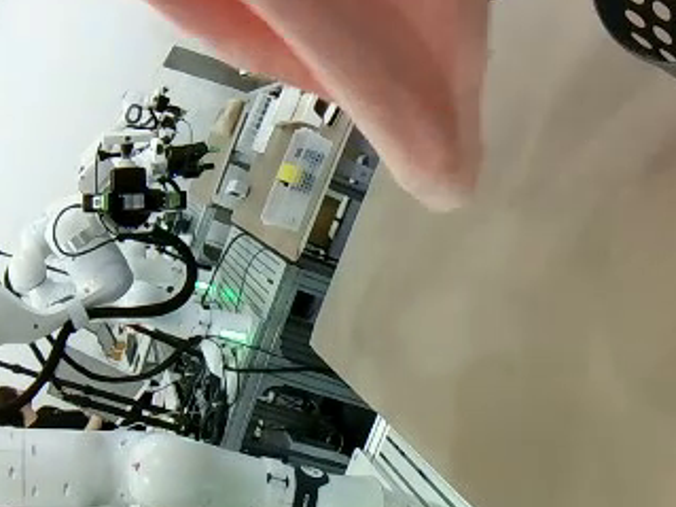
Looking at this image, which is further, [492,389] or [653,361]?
[492,389]

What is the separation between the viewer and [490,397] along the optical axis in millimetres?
733

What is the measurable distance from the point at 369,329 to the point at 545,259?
1.248 ft

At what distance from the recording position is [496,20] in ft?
3.453

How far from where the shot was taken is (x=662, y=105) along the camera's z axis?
2.118 ft

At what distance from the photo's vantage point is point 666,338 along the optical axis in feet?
1.785

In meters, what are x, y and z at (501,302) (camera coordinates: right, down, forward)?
(0.168, 0.049, 0.780)

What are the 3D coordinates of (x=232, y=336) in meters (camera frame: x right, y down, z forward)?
(-0.312, 0.237, 2.231)

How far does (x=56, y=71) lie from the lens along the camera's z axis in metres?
3.399

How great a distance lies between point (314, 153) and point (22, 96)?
6.332ft

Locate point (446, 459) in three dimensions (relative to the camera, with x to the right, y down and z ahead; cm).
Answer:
(11.0, 21.1, 76.7)

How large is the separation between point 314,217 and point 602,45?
1297 millimetres

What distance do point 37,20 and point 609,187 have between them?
10.788 feet

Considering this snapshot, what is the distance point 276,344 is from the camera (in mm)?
2147

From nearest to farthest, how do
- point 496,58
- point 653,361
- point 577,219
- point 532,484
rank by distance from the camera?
point 653,361 < point 532,484 < point 577,219 < point 496,58

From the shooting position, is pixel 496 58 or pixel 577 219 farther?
pixel 496 58

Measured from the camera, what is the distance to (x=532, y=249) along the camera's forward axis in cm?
76.2

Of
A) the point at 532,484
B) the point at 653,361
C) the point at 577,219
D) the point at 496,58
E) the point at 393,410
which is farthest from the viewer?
the point at 496,58

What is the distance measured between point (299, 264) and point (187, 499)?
3.764 feet

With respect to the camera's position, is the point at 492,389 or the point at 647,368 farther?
the point at 492,389

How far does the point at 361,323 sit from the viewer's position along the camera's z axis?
1.104 m

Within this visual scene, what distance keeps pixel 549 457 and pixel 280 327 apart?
5.018ft

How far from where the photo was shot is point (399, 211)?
111.4cm
